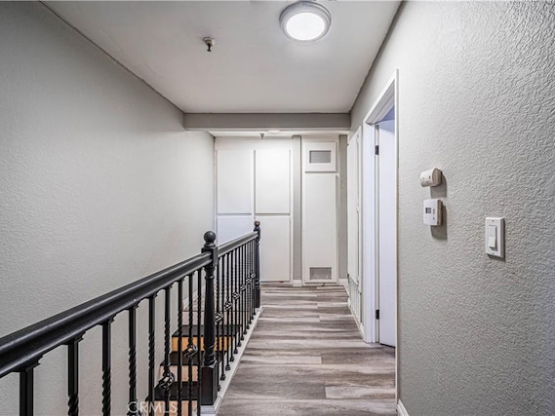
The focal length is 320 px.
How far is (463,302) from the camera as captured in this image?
3.46 ft

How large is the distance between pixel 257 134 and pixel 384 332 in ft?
11.0

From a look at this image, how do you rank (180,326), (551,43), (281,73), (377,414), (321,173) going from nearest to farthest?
(551,43)
(180,326)
(377,414)
(281,73)
(321,173)

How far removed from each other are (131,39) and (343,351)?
276 cm

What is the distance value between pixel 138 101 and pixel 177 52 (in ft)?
2.35

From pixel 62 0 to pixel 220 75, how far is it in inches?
45.9

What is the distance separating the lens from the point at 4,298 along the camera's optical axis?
1.53m

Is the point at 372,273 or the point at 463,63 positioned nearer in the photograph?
the point at 463,63

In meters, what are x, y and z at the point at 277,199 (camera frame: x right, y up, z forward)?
(0.00, 0.14, 5.10)

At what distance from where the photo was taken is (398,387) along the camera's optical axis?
182 cm

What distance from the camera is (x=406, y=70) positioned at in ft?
5.38

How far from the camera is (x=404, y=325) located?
1710 millimetres

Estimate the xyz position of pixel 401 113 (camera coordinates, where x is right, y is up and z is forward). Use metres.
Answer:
(0.67, 0.51, 1.73)

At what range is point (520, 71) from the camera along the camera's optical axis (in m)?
0.76

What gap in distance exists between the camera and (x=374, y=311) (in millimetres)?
2740

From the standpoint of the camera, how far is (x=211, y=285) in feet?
6.35

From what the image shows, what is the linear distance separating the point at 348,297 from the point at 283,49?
306 centimetres

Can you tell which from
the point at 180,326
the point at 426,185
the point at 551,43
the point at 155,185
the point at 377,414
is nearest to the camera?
the point at 551,43

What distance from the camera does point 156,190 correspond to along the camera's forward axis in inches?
124

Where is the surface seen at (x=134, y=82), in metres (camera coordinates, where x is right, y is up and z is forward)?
(-1.18, 1.03, 2.68)

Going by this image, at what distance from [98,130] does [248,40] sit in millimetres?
1183

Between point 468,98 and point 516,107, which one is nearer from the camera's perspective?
point 516,107
